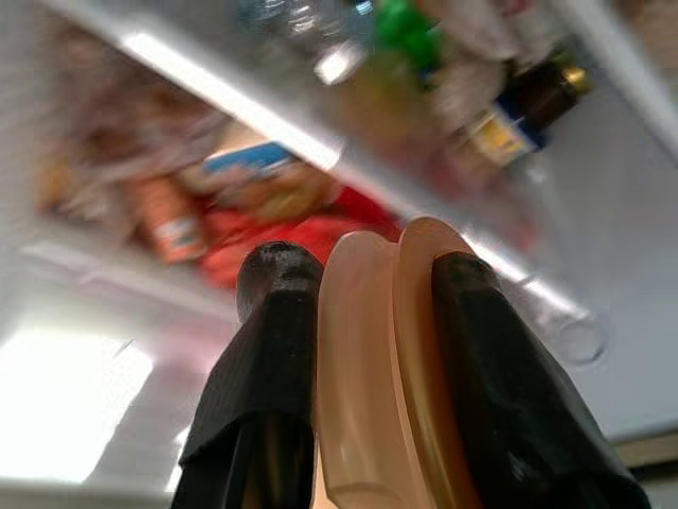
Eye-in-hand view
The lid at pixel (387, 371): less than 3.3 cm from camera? no
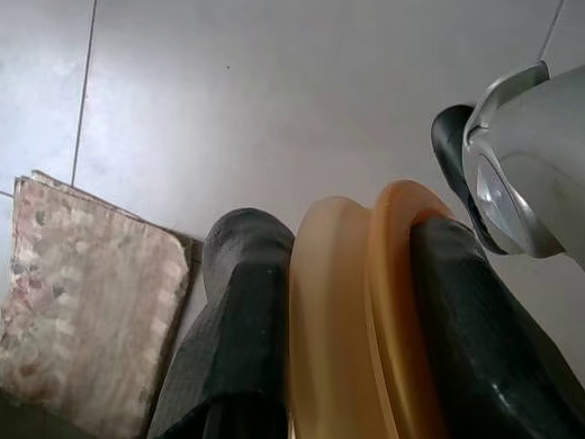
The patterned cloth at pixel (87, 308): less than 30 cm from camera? no
